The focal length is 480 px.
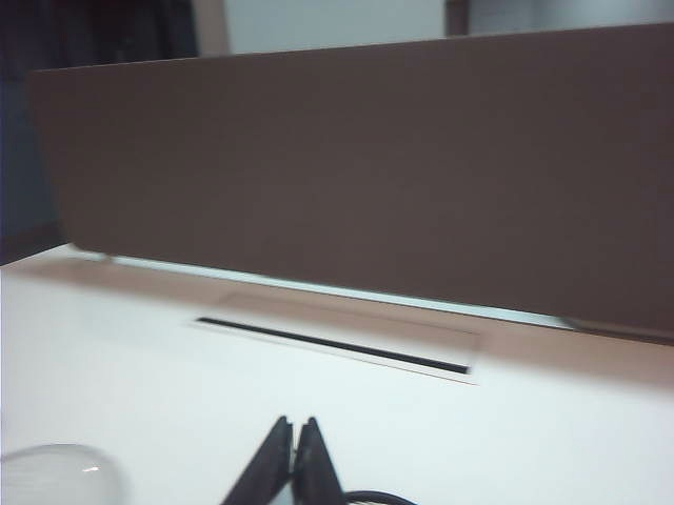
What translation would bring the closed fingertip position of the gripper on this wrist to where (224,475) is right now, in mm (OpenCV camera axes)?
(-90, 150, 306)

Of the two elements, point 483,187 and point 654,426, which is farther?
point 483,187

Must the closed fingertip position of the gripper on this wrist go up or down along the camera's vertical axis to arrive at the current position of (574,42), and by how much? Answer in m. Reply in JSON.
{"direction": "up", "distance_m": 0.246}

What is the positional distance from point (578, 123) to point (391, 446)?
0.380 m

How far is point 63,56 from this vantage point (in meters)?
3.094

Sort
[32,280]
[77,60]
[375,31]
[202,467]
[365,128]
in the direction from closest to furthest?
1. [202,467]
2. [365,128]
3. [32,280]
4. [375,31]
5. [77,60]

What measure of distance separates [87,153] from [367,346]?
585mm

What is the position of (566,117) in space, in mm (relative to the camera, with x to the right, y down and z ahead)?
(236, -142, 510)

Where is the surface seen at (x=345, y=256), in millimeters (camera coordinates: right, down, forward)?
(4, 8, 695)

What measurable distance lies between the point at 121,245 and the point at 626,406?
810 mm

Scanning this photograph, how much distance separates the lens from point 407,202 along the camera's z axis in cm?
62.1

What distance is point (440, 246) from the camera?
2.063 feet

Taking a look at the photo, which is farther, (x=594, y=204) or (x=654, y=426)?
(x=594, y=204)

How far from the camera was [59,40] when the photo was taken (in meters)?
3.058

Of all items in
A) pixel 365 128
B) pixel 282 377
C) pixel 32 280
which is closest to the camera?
pixel 282 377

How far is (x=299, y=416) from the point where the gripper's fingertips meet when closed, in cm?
39.4

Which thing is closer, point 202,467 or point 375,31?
point 202,467

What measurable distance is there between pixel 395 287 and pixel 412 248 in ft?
0.229

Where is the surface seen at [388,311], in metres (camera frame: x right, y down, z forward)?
(0.064, 0.086, 0.674)

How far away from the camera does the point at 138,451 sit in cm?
43.2

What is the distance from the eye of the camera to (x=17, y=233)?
291.8 cm

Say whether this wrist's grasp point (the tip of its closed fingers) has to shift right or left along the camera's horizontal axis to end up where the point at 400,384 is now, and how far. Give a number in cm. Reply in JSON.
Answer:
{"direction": "right", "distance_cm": 7.1}

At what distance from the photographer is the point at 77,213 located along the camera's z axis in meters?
0.889

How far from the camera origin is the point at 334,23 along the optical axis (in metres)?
1.816

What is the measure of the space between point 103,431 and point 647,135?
0.611 meters

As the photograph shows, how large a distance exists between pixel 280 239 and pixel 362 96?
25.3cm

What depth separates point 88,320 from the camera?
2.261 ft
